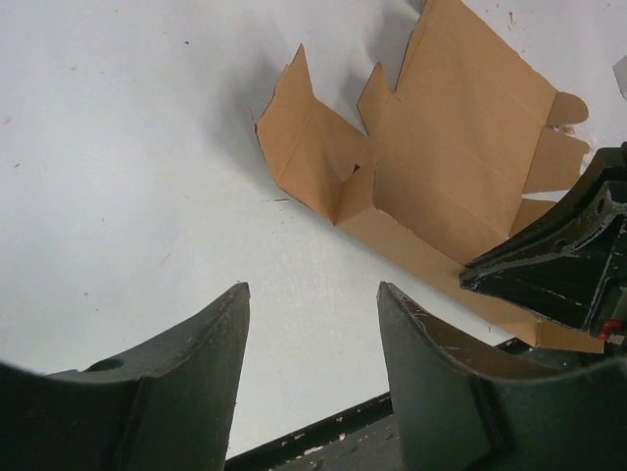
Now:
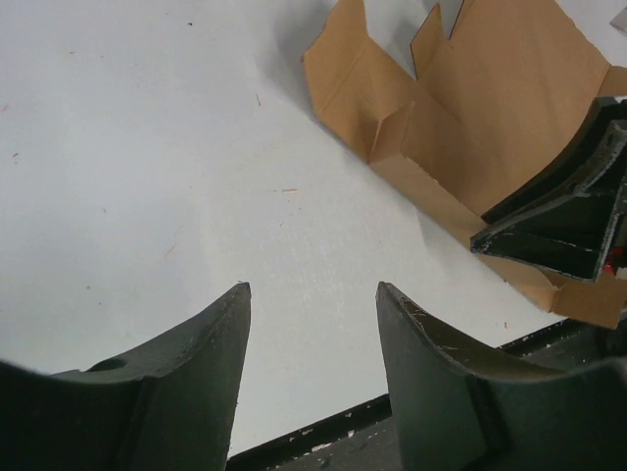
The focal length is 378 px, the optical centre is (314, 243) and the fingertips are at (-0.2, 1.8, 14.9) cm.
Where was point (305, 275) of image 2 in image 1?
[296, 281]
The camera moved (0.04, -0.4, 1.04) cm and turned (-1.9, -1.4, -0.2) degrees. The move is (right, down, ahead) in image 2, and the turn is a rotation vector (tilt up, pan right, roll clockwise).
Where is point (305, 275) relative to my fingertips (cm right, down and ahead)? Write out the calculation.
In image 1: (296, 281)
Lens distortion: small
Without the rotation = (296, 281) rotated by (1.9, 1.4, 0.2) degrees = (305, 268)
Shift in y = 268 - 275 = -7 px, too small to triangulate
Depth: about 27.1 cm
Right of the camera = (x - centre x) * depth / focal length = (305 - 314) * 27.1 / 378 = -0.6 cm
Down from the camera = (y - centre y) * depth / focal length = (275 - 243) * 27.1 / 378 = 2.3 cm
Offset = (right, down, depth) - fingertips = (-0.6, 2.3, 27.1) - (-0.2, 1.8, 14.9) = (-0.4, 0.5, 12.2) cm
Would closing now pinch that exact spot? no
